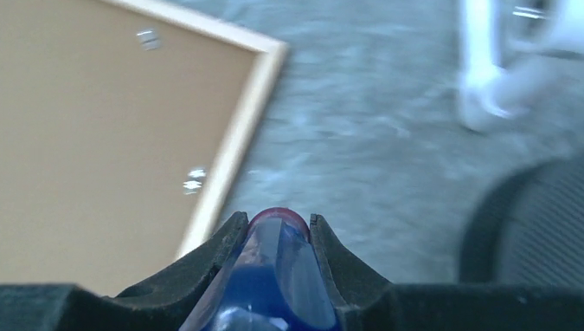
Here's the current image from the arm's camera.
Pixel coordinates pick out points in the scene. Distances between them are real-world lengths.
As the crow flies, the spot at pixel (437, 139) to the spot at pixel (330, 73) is 0.107m.
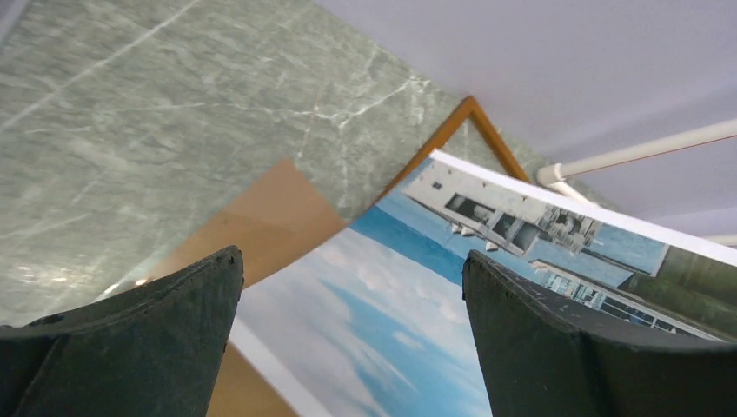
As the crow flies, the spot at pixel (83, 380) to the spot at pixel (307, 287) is 0.238m.
